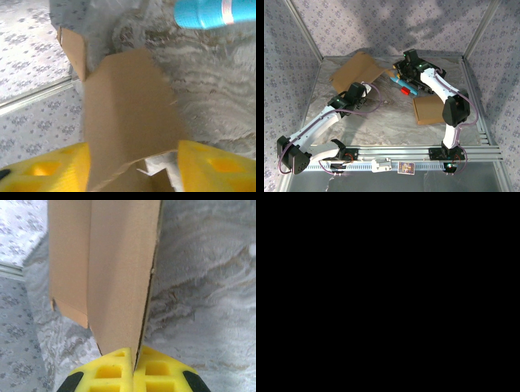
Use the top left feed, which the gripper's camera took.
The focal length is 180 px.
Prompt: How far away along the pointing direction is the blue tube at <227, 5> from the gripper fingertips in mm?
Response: About 128 millimeters, forward only.

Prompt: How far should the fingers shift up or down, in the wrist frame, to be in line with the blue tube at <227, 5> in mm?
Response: Move 66 millimeters up.

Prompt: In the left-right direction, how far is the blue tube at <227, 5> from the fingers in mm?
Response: 97 millimeters right or so.

